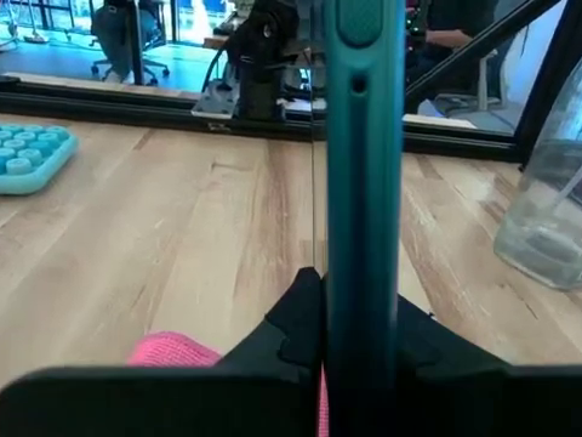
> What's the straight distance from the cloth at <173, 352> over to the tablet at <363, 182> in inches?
6.4 inches
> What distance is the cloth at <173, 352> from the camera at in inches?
7.5 inches
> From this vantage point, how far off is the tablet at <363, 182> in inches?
2.3 inches
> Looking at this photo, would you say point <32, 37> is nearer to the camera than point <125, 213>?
no
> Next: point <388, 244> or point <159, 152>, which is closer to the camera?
point <388, 244>
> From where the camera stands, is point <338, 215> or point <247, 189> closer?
point <338, 215>
